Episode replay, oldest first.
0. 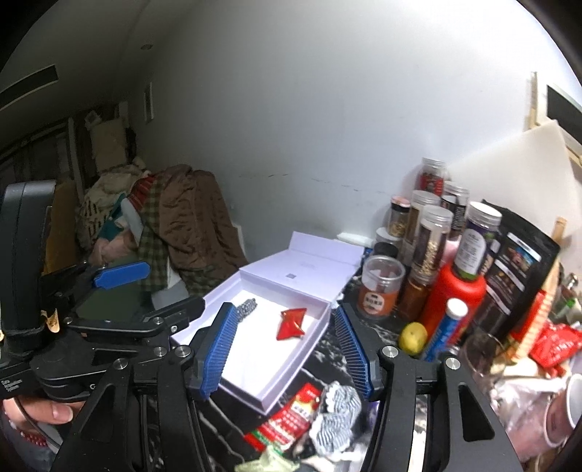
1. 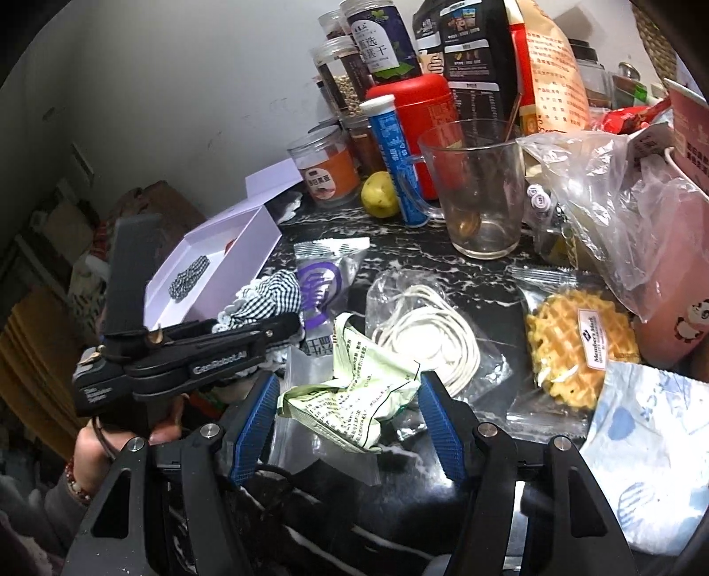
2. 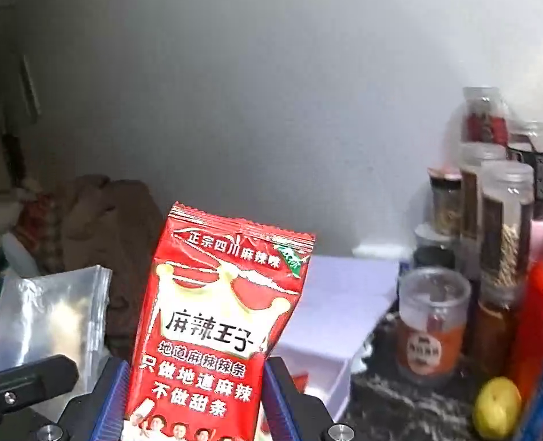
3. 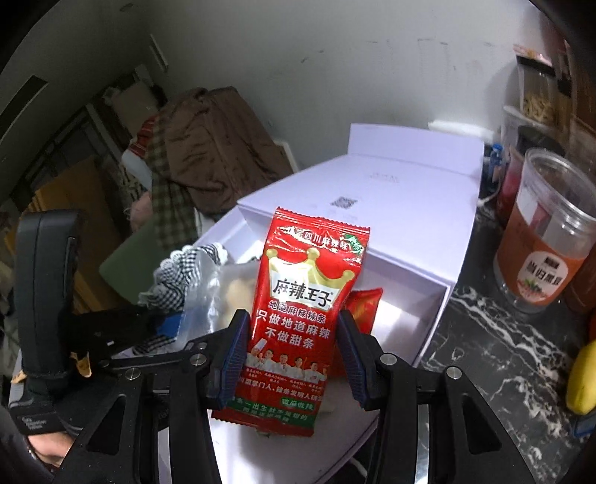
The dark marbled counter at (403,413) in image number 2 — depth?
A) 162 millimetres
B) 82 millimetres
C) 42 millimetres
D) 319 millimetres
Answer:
D
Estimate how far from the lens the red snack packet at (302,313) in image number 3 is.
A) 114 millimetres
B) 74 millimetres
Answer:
A
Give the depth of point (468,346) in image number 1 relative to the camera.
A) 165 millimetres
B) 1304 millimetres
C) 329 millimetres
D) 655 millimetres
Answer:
A
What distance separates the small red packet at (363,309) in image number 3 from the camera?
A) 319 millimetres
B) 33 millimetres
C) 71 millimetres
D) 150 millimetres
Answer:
D
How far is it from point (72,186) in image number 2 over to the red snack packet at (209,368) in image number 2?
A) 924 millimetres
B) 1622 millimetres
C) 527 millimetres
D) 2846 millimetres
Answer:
A
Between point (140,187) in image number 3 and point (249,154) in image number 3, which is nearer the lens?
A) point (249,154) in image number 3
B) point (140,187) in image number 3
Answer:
A
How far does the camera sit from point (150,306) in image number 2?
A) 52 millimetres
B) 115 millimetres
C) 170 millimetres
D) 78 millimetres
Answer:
B
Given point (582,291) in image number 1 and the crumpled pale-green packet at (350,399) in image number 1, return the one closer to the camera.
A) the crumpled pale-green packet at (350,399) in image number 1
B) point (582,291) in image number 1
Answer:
A
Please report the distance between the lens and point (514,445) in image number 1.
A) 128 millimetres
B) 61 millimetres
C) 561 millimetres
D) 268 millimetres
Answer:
B
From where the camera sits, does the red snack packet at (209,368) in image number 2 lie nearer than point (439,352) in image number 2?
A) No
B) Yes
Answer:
B
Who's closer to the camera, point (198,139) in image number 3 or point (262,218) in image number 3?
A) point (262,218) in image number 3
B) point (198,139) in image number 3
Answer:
A
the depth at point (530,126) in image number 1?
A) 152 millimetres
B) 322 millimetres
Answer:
A
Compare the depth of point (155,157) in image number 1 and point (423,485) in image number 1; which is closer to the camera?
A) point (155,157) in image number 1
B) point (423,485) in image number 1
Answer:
B
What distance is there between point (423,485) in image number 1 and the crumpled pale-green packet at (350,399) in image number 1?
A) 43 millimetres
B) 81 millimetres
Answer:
B
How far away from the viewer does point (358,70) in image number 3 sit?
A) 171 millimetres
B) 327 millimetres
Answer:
B
